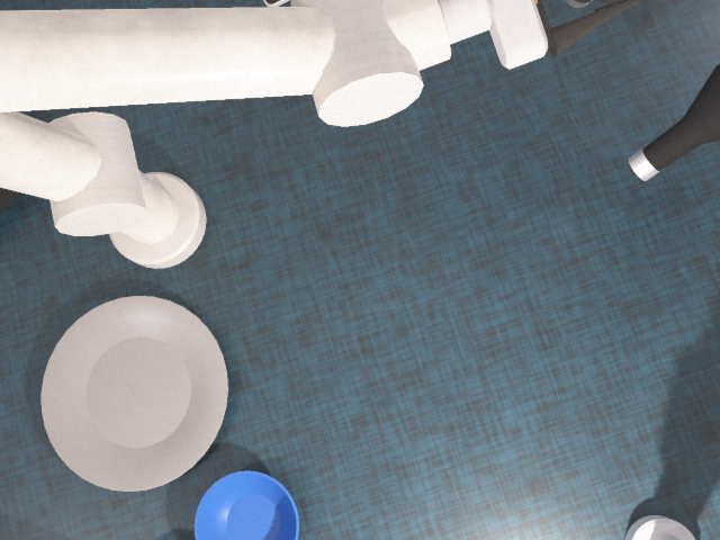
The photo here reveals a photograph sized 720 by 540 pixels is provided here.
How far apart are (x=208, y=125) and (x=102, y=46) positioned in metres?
0.44

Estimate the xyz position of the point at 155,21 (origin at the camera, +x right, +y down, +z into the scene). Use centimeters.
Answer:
(-14.3, -17.4, 52.6)

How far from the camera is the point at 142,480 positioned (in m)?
0.86

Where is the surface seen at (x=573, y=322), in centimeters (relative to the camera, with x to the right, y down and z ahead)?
(24.4, 6.0, 85.9)

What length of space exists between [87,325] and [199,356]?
0.14m

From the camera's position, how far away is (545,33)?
0.59 meters

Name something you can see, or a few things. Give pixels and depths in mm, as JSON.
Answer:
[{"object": "plate", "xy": [134, 393], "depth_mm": 890}]

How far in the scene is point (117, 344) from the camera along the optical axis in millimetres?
903

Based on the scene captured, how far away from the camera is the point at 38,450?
2.928 feet

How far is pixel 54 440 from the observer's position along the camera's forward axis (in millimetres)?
875

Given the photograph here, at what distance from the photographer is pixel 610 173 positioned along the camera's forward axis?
88.7 cm

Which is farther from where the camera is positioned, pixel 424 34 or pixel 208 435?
pixel 208 435

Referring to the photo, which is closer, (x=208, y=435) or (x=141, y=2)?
(x=208, y=435)

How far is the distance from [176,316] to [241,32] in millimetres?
436

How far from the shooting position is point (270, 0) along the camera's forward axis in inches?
38.01

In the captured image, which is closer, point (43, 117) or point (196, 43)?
point (196, 43)

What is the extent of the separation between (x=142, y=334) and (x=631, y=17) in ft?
2.33

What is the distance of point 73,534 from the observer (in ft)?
2.85
